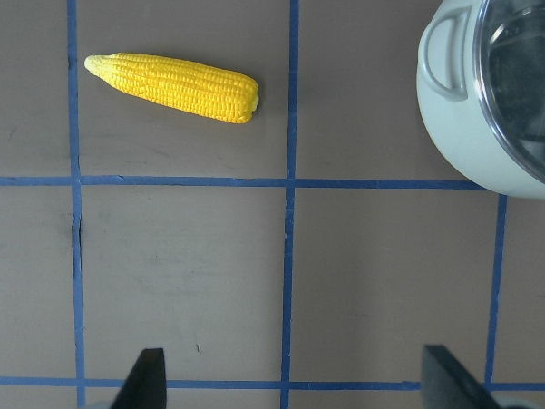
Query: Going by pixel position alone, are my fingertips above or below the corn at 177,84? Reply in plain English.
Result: The fingertips appear below the corn at 177,84 in the picture.
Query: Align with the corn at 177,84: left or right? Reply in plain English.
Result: I'm going with left.
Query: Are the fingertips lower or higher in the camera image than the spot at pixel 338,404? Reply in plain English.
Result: In the camera image, the fingertips appear higher than the spot at pixel 338,404.
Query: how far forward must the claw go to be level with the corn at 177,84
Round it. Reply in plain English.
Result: Still 27 cm.
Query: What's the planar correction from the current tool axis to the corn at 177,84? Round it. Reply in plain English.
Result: It's 9 cm to the left and 15 cm up in the gripper's frame.
